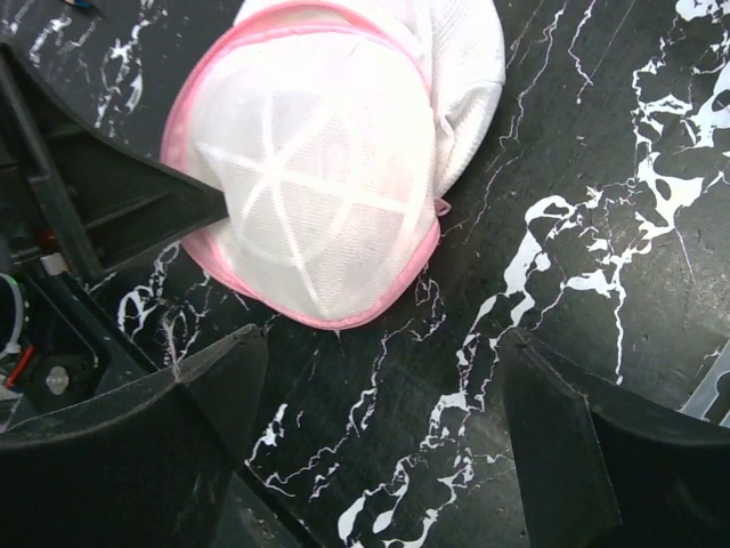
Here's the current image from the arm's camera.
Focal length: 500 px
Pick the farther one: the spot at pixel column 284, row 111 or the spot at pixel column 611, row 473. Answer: The spot at pixel column 284, row 111.
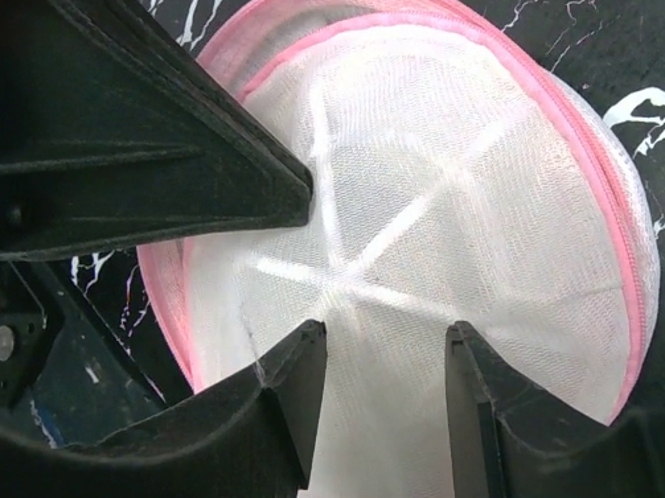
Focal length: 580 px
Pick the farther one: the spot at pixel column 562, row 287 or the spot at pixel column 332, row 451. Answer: The spot at pixel column 332, row 451.
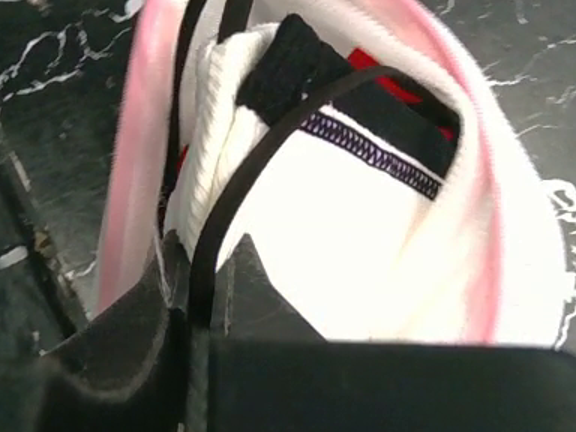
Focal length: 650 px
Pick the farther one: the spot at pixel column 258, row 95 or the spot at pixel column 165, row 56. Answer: The spot at pixel column 165, row 56.
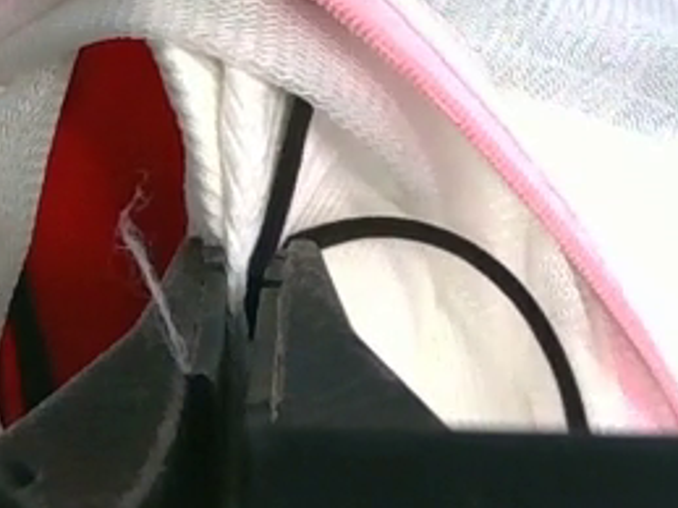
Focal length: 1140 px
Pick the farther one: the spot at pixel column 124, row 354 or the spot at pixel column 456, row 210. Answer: The spot at pixel column 456, row 210.
